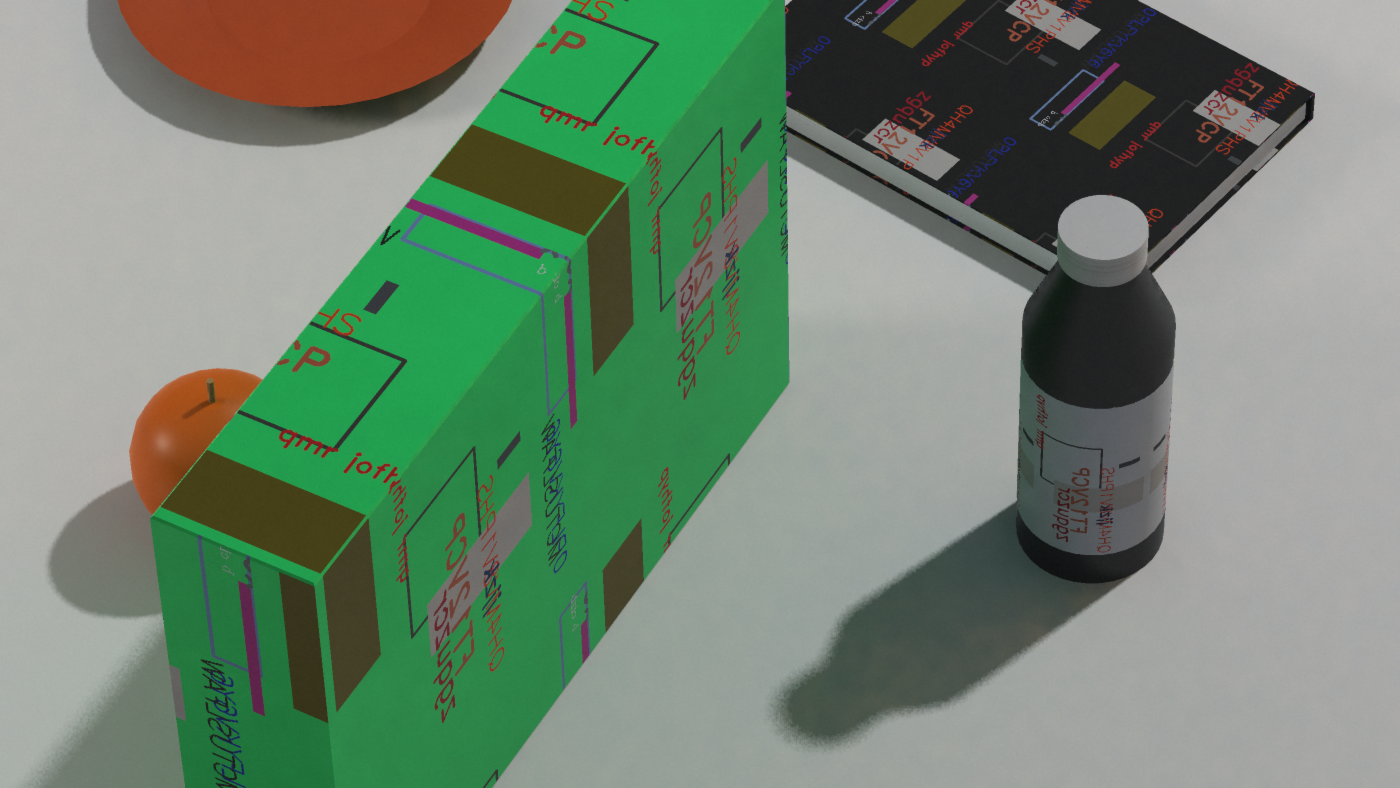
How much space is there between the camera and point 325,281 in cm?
217.0

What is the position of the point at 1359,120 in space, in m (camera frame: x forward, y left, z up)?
(2.216, -0.245, 0.102)

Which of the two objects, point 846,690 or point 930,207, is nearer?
point 846,690

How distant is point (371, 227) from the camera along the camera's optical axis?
7.180 ft

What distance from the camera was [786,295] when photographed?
209.6cm

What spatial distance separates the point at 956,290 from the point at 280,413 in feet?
1.242

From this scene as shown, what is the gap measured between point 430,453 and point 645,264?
140 mm

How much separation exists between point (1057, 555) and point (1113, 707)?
62 millimetres

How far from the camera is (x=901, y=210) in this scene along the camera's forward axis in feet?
7.182

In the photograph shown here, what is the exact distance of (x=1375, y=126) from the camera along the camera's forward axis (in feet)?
7.264

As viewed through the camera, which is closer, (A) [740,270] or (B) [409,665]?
(B) [409,665]

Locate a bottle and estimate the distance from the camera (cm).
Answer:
(1095, 400), 199.6 cm

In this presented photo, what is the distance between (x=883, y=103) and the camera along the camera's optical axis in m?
2.207

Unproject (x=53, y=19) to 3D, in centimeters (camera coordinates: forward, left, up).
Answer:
(226.6, 24.6, 14.2)

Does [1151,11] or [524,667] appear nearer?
[524,667]

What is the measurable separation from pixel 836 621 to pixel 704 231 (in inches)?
5.94

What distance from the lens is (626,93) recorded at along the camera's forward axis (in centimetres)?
195.3

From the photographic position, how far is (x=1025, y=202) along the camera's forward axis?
2171 millimetres
